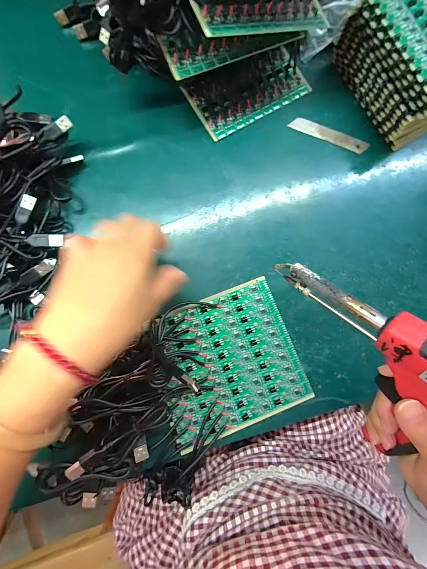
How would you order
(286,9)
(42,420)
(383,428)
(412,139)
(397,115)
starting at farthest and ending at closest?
(412,139), (397,115), (286,9), (383,428), (42,420)

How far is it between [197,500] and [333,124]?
0.50 m

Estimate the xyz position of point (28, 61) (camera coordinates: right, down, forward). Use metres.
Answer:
(-0.230, -0.277, 0.332)

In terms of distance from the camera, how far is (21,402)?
16.1 cm

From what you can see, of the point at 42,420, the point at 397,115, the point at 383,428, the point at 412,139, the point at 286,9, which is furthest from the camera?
the point at 412,139

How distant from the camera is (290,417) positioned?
0.964 ft

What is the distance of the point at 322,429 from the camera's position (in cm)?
35.9

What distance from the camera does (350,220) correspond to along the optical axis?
0.32 m

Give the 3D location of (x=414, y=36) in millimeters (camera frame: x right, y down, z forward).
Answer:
(205, -253, 273)

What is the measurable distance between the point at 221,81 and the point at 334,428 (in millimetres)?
471

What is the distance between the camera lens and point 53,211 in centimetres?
30.6

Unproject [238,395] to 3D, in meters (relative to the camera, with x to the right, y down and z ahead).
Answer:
(0.027, 0.120, 0.289)

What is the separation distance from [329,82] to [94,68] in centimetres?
29.7

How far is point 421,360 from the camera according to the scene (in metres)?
0.18

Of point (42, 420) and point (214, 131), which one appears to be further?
point (214, 131)

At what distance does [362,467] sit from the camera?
379 millimetres

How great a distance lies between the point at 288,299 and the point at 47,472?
0.28 meters

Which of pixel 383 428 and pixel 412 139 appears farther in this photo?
pixel 412 139

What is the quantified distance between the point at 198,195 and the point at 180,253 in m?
0.08

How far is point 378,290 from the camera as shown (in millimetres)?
315

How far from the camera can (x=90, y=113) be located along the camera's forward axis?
323 millimetres

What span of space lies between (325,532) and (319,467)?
11.7 centimetres

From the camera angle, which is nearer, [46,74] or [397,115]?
[397,115]
